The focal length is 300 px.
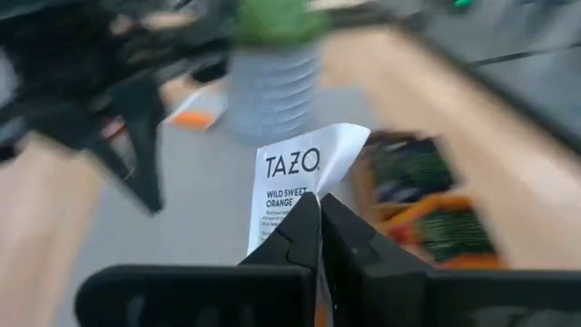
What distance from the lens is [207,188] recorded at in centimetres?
33.6

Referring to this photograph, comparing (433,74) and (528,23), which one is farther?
(528,23)

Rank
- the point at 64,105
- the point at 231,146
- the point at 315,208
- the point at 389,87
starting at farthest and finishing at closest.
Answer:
1. the point at 389,87
2. the point at 231,146
3. the point at 64,105
4. the point at 315,208

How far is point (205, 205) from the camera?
31.9 cm

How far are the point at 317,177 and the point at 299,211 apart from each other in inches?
0.95

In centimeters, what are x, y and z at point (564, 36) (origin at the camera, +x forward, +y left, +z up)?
(258.9, -242.7, 111.9)

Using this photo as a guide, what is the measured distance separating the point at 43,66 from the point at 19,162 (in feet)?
0.942

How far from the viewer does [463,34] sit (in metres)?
2.678

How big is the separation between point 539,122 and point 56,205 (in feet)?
2.044

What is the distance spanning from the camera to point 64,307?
0.243 m

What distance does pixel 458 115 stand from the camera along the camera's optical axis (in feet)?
1.449

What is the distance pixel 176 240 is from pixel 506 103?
50.7 cm

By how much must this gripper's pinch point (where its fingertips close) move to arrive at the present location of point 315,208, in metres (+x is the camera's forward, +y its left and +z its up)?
(-0.018, 0.003, 0.005)

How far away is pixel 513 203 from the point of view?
1.077 feet

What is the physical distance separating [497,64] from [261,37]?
8.777 feet

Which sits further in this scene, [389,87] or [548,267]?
[389,87]

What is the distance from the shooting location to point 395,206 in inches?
10.35

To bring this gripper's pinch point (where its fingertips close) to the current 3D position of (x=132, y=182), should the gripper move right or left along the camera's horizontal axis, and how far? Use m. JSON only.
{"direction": "left", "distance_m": 0.102}

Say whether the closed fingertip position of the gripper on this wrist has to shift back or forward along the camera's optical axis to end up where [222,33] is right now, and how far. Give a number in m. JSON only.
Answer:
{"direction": "forward", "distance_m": 0.078}

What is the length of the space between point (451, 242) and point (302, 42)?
0.230 m

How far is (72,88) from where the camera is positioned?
0.164 metres

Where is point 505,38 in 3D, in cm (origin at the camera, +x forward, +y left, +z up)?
(260.2, -192.0, 111.3)

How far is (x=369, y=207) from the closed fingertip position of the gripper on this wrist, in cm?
17.2

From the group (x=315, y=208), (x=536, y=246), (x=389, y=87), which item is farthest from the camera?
(x=389, y=87)

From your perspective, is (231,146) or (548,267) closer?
(548,267)

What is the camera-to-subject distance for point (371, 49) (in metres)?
0.596

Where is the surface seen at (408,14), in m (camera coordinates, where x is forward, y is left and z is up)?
(0.648, -0.261, 0.329)
